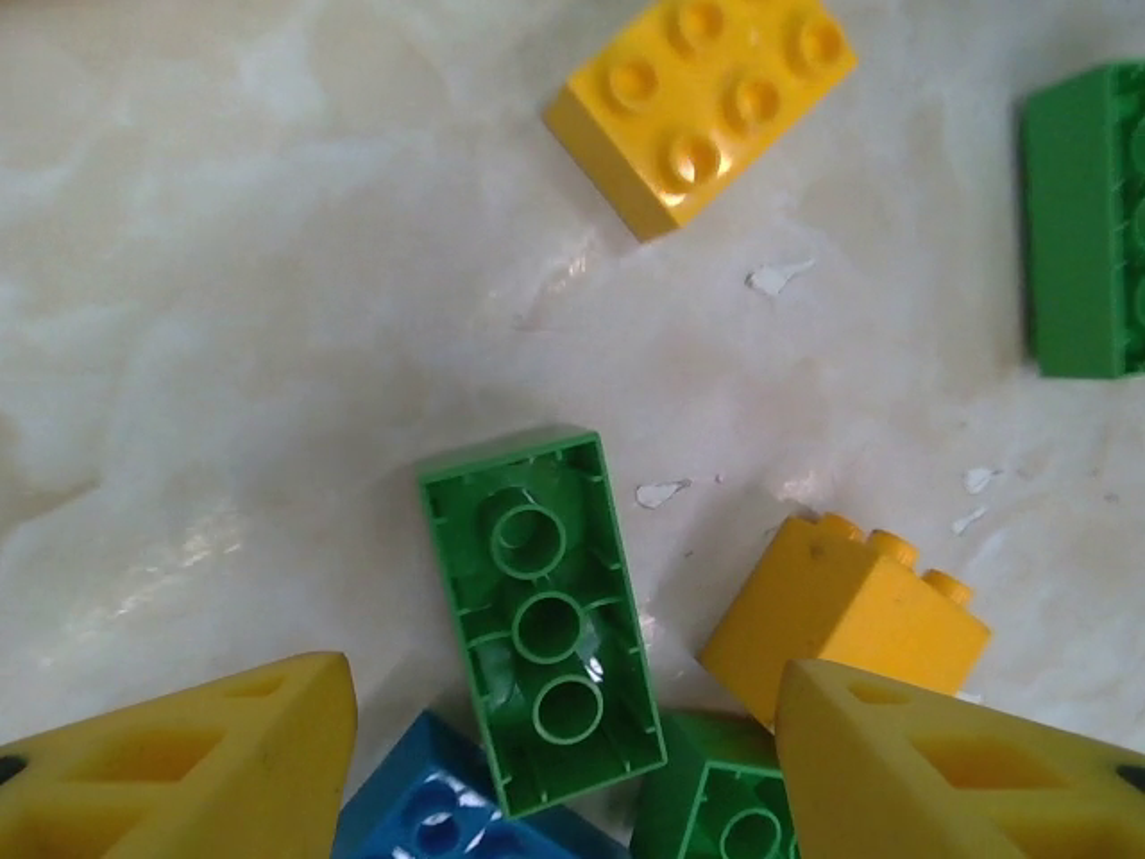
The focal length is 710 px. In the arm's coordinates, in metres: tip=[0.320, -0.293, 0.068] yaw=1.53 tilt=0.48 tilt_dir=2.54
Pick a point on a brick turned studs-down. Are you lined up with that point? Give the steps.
Brick turned studs-down: at (539, 618)
Spot straight below the gripper: (520, 623)
Offset right in the picture ≈ 0.005 m
Offset up in the picture ≈ -0.002 m
Picture right, in the arm's axes = (cos(yaw), sin(yaw)) = (cos(1.53), sin(1.53)) = (0.041, 0.999)
Picture up, in the arm's axes = (-sin(yaw), cos(yaw)) = (-0.999, 0.041)
Move = offset right × picture right + offset up × picture up = 0.005 × (0.041, 0.999) + (-0.002) × (-0.999, 0.041) = (0.002, 0.005) m
Goal = tip + move = (0.320, -0.293) + (0.002, 0.005) = (0.322, -0.288) m
Distance to move = √(0.002² + 0.005²) = 0.005 m
Lined up (within 0.02 m)? 0.005 < 0.02, so yes
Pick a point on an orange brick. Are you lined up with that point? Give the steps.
Orange brick: at (841, 611)
Spot straight below the gripper: (520, 623)
Offset right in the picture ≈ 0.058 m
Offset up in the picture ≈ 0.000 m
Picture right, in the arm's axes = (cos(yaw), sin(yaw)) = (cos(1.53), sin(1.53)) = (0.041, 0.999)
Picture up, in the arm's axes = (-sin(yaw), cos(yaw)) = (-0.999, 0.041)
Move = offset right × picture right + offset up × picture up = 0.058 × (0.041, 0.999) + 0.000 × (-0.999, 0.041) = (0.002, 0.058) m
Goal = tip + move = (0.320, -0.293) + (0.002, 0.058) = (0.322, -0.235) m
Distance to move = √(0.002² + 0.058²) = 0.058 m
Lined up (within 0.02 m)? 0.058 ≥ 0.02, so no
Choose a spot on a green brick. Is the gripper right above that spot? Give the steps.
Green brick: at (1090, 222)
Spot straight below the gripper: (520, 623)
Offset right in the picture ≈ 0.121 m
Offset up in the picture ≈ 0.076 m
Picture right, in the arm's axes = (cos(yaw), sin(yaw)) = (cos(1.53), sin(1.53)) = (0.041, 0.999)
Picture up, in the arm's axes = (-sin(yaw), cos(yaw)) = (-0.999, 0.041)
Move = offset right × picture right + offset up × picture up = 0.121 × (0.041, 0.999) + 0.076 × (-0.999, 0.041) = (-0.071, 0.124) m
Goal = tip + move = (0.320, -0.293) + (-0.071, 0.124) = (0.249, -0.169) m
Distance to move = √((-0.071)² + 0.124²) = 0.143 m
Lined up (within 0.02 m)? 0.143 ≥ 0.02, so no
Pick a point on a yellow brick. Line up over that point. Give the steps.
Yellow brick: at (702, 108)
Spot straight below the gripper: (520, 623)
Offset right in the picture ≈ 0.031 m
Offset up in the picture ≈ 0.089 m
Picture right, in the arm's axes = (cos(yaw), sin(yaw)) = (cos(1.53), sin(1.53)) = (0.041, 0.999)
Picture up, in the arm's axes = (-sin(yaw), cos(yaw)) = (-0.999, 0.041)
Move = offset right × picture right + offset up × picture up = 0.031 × (0.041, 0.999) + 0.089 × (-0.999, 0.041) = (-0.088, 0.035) m
Goal = tip + move = (0.320, -0.293) + (-0.088, 0.035) = (0.232, -0.258) m
Distance to move = √((-0.088)² + 0.035²) = 0.095 m
Lined up before moving (within 0.02 m)? 0.095 ≥ 0.02, so no
